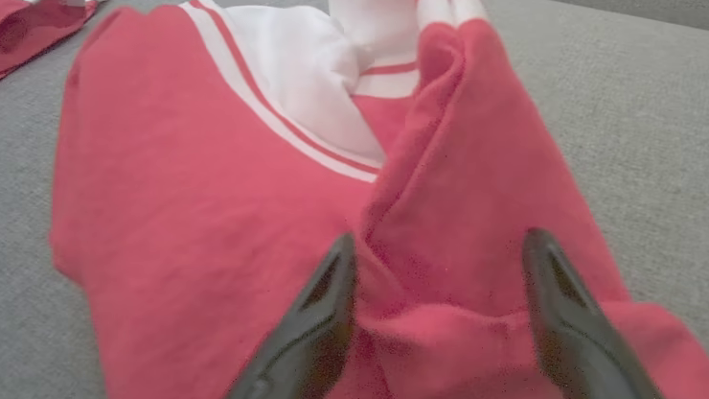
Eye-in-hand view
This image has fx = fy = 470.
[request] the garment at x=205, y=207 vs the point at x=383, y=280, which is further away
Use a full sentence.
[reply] Between the garment at x=205, y=207 and the point at x=383, y=280, the one lying at greater depth is the garment at x=205, y=207.
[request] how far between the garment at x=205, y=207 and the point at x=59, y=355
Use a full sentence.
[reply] The real-world distance between the garment at x=205, y=207 and the point at x=59, y=355 is approximately 0.082 m.
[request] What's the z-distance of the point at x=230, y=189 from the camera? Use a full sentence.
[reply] The distance from the camera to the point at x=230, y=189 is 0.123 m.
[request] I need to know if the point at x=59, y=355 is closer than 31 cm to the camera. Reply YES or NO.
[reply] YES
